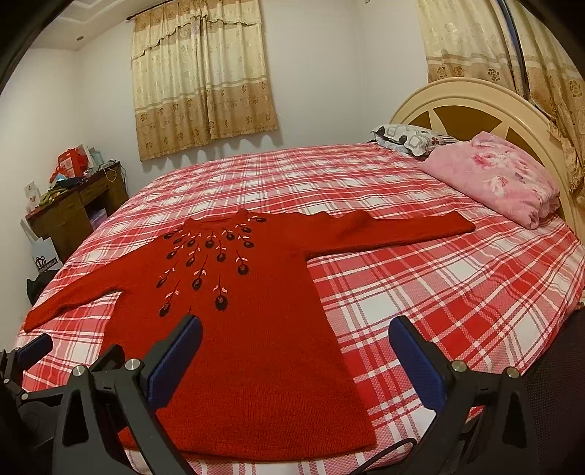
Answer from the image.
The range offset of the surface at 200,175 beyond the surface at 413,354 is 999 mm.
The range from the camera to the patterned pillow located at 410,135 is 1046 mm.
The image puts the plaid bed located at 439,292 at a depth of 272 mm.
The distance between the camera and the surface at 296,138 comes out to 2211 mm.
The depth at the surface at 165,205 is 744 mm.
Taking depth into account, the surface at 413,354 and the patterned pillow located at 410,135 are 1361 mm apart.
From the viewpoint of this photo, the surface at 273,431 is 167 mm away.
